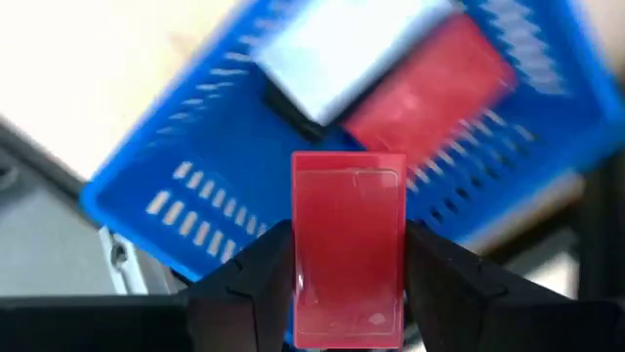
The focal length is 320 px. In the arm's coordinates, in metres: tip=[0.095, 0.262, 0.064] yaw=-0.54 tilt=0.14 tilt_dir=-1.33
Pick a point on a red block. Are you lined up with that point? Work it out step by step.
Red block: at (349, 245)
Going straight down, the gripper lands at: (344, 232)
Gap right in the picture ≈ 0.000 m
Gap up in the picture ≈ 0.002 m
Picture right, in the arm's axes = (cos(yaw), sin(yaw)) = (cos(-0.54), sin(-0.54)) = (0.858, -0.514)
Picture up, in the arm's axes = (-sin(yaw), cos(yaw)) = (0.514, 0.858)
Move = gap right × picture right + gap up × picture up = 0.000 × (0.858, -0.514) + 0.002 × (0.514, 0.858) = (0.001, 0.002) m
Target = tip + move = (0.095, 0.262) + (0.001, 0.002) = (0.096, 0.264) m
Length of the move = √(0.001² + 0.002²) = 0.002 m
Lined up (within 0.02 m)? 0.002 < 0.02, so yes
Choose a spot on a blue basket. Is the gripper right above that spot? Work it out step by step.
Blue basket: at (196, 197)
Going straight down, the gripper lands at: (344, 232)
Gap right in the picture ≈ -0.061 m
Gap up in the picture ≈ -0.009 m, ignoring height (the point only appears above the landing spot because of the viewpoint)
Picture right, in the arm's axes = (cos(yaw), sin(yaw)) = (cos(-0.54), sin(-0.54)) = (0.858, -0.514)
Picture up, in the arm's axes = (-sin(yaw), cos(yaw)) = (0.514, 0.858)
Move = gap right × picture right + gap up × picture up = -0.061 × (0.858, -0.514) + (-0.009) × (0.514, 0.858) = (-0.057, 0.024) m
Target = tip + move = (0.095, 0.262) + (-0.057, 0.024) = (0.038, 0.286) m
Length of the move = √((-0.057)² + 0.024²) = 0.062 m
Lined up (within 0.02 m)? 0.062 ≥ 0.02, so no
